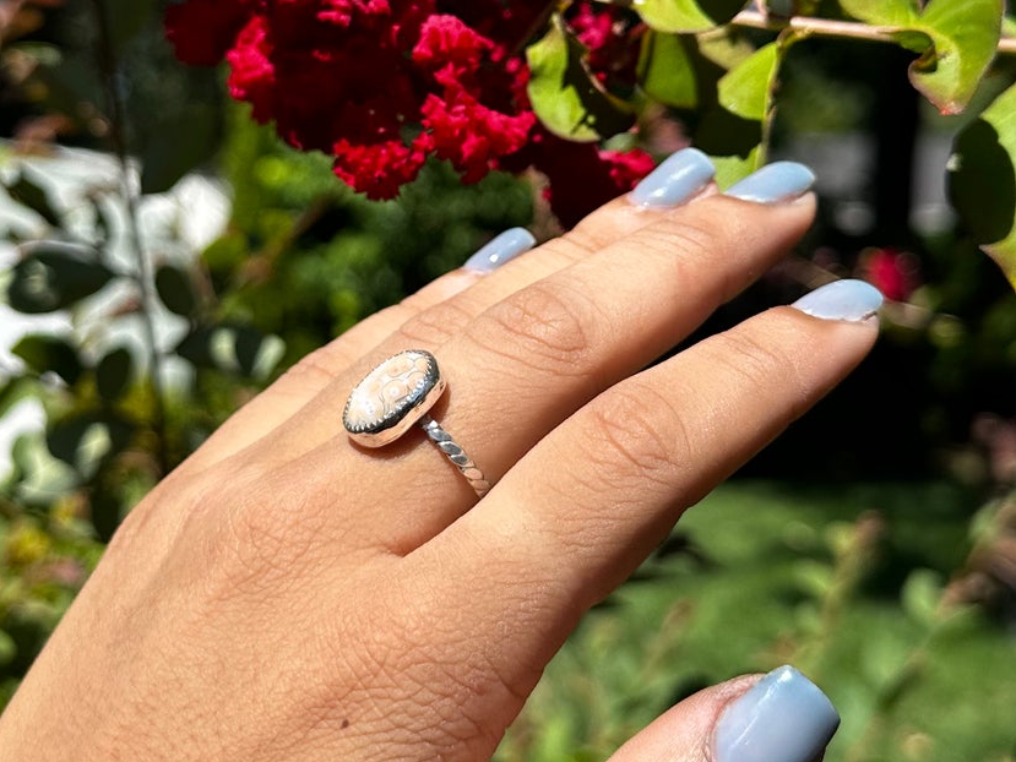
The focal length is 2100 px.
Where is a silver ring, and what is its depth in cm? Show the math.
Position in the image: (407, 409)
Edge pixels: (365, 376), (490, 484)
Apparent size = √((490 - 365)² + (484 - 376)²) = 165 px
Actual size ≈ 2.4 cm
Depth = focal length · actual size / apparent size = 2100 · 2.4 / 165 = 30.5 cm
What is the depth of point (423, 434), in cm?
30.8
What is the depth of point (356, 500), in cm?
30.6
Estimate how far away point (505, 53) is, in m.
0.36
